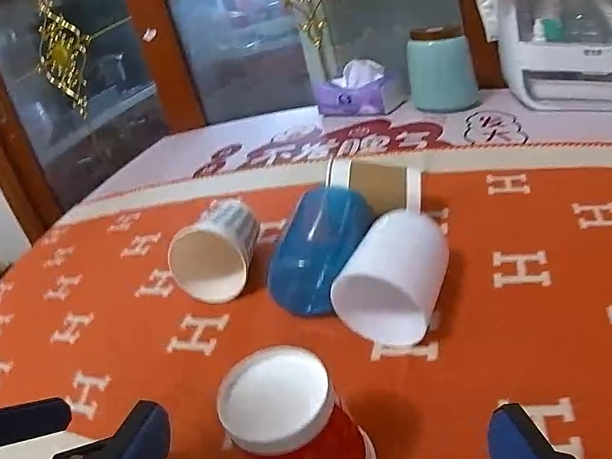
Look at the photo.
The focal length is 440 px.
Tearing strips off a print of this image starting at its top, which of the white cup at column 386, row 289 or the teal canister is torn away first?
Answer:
The teal canister.
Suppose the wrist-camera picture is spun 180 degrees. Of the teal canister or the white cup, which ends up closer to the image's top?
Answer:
The white cup.
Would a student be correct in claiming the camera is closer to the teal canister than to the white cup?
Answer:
No.
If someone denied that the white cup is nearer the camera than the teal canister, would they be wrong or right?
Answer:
Wrong.
